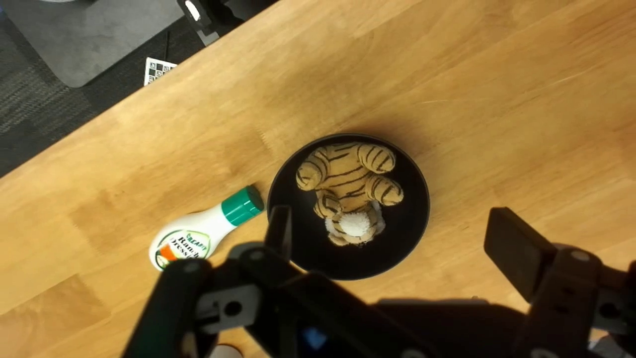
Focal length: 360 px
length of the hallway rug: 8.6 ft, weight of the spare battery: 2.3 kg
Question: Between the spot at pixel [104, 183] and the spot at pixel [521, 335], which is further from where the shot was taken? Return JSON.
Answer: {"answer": "spot at pixel [104, 183]"}

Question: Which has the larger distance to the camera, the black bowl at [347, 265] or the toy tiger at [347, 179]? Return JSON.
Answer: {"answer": "black bowl"}

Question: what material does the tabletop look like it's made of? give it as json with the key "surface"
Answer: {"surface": "wood"}

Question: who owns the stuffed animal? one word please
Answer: unknown

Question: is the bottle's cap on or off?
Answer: it's on

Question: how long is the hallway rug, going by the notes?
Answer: the hallway rug is 8.6 ft long.

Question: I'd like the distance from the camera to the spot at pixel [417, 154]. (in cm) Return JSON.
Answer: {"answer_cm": 42.7}

